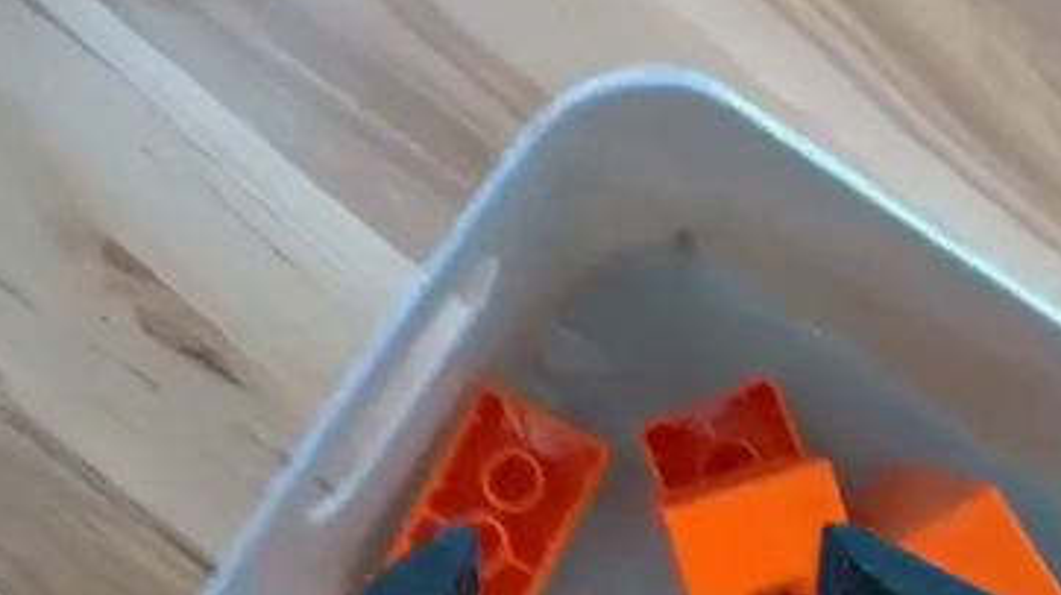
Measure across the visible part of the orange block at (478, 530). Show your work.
Physical span: about 3.2 cm
Opposite edges: (420, 499), (549, 568)
Span in the image = sqrt((549 - 420)^2 + (568 - 499)^2) = 146 px
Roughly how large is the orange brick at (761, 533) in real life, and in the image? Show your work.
Physical span: about 3.1 cm
Opposite edges: (678, 559), (841, 509)
Span in the image = sqrt((841 - 678)^2 + (559 - 509)^2) = 170 px
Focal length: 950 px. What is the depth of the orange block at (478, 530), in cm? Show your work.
Distance from the camera = focal length * physical span / span in the image = 950 * 3.2 / 146 = 20.8 cm
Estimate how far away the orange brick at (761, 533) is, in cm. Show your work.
Distance from the camera = focal length * physical span / span in the image = 950 * 3.1 / 170 = 17.3 cm
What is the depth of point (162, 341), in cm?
23.9
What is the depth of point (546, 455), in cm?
20.8
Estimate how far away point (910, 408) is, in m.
0.224
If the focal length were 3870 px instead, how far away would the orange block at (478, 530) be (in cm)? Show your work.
Distance from the camera = focal length * physical span / span in the image = 3870 * 3.2 / 146 = 84.8 cm
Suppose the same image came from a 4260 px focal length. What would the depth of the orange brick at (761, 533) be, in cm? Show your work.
Distance from the camera = focal length * physical span / span in the image = 4260 * 3.1 / 170 = 77.7 cm
